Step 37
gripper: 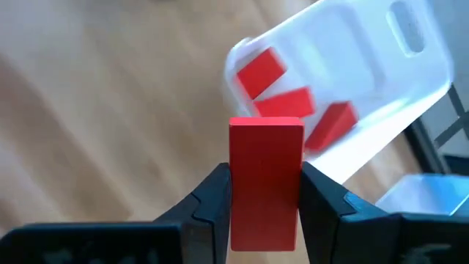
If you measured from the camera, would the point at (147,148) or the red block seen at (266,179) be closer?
Closer: the red block seen at (266,179)
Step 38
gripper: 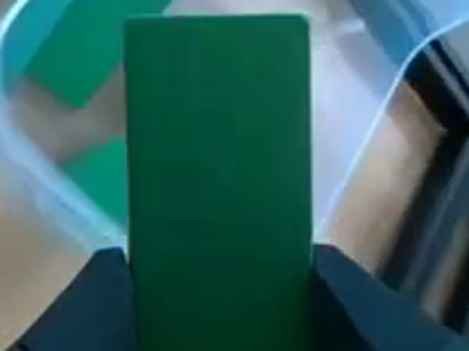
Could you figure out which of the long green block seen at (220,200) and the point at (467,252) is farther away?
The point at (467,252), it's more distant.
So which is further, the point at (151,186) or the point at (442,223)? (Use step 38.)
Looks like the point at (442,223).
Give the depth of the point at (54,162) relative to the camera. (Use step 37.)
Approximately 21.0 cm.
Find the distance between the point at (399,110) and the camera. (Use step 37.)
About 23.7 cm.
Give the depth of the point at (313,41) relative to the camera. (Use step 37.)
I'd estimate 27.7 cm.
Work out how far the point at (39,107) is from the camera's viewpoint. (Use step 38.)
I'd estimate 25.8 cm.
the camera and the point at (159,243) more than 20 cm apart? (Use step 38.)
no
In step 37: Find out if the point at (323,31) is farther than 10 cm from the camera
yes
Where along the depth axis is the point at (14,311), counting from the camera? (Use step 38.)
25.8 cm or so.
